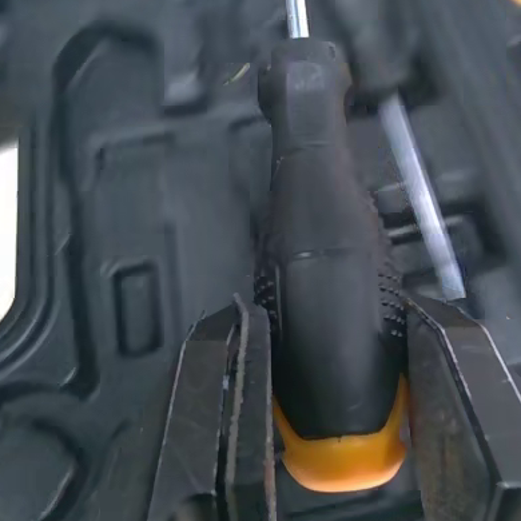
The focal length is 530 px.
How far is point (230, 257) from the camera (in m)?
0.158
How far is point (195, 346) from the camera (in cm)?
7.3
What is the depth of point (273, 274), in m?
0.091
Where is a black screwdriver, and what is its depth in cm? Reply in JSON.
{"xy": [326, 297], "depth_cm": 8.6}
